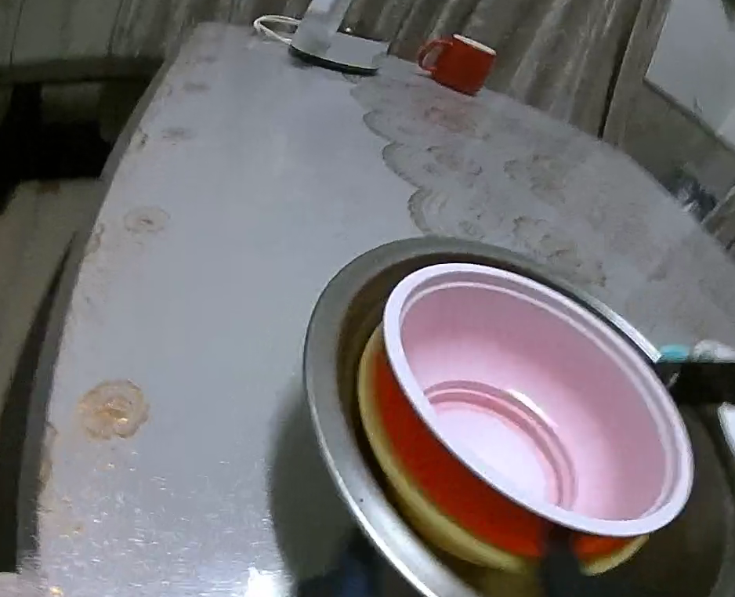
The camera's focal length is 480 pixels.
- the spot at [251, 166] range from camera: 0.32 metres
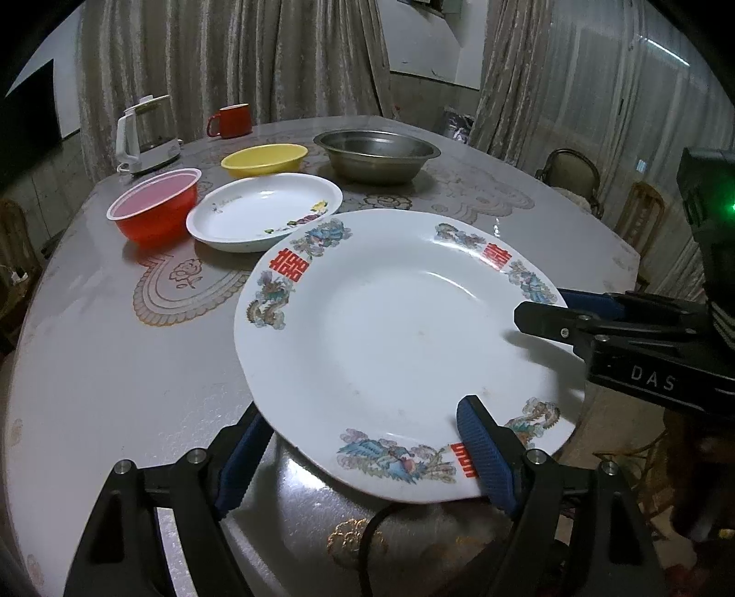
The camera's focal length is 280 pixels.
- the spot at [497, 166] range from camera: 0.52 metres
